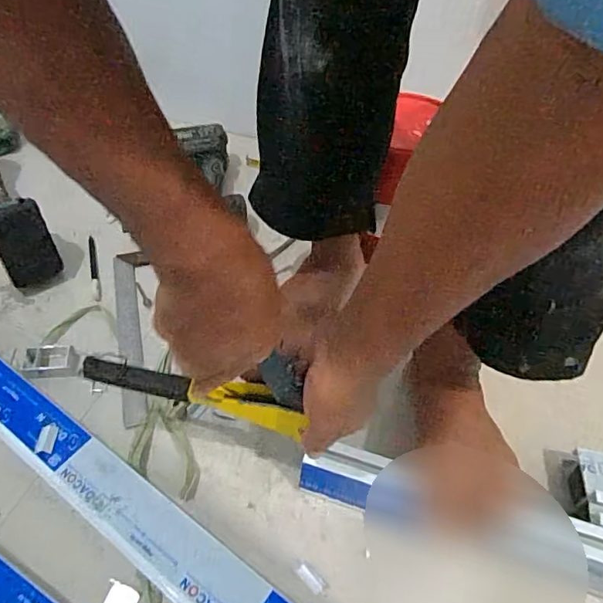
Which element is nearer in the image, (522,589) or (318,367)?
(318,367)

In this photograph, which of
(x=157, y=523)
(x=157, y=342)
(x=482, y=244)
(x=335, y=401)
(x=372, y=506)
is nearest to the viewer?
(x=482, y=244)

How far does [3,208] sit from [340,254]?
46.6cm

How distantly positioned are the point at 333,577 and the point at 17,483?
347 millimetres

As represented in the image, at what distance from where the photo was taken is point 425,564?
0.513 metres

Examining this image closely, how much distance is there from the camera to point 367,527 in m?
0.529

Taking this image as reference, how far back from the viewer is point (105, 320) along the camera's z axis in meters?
0.692

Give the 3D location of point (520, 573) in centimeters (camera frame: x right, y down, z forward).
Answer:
(20.3, 25.7, 51.5)

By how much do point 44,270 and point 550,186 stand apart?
661 millimetres

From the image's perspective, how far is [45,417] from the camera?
0.549 m

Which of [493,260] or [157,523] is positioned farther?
[157,523]

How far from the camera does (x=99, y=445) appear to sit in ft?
1.760

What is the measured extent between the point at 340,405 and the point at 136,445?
29.0 cm

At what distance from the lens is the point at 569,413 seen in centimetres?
78.0

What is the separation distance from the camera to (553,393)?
79.9cm

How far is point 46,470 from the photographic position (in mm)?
506

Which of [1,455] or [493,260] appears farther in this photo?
[1,455]

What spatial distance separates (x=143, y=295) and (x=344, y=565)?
1.429 ft

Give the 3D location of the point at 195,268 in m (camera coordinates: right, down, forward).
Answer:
(-0.066, -0.020, 0.313)

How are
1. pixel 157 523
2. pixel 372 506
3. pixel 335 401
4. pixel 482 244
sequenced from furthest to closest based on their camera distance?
pixel 372 506 → pixel 157 523 → pixel 335 401 → pixel 482 244

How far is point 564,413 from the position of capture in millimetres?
782

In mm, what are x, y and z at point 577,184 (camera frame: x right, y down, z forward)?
(131, -57, 269)

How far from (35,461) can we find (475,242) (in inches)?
18.59
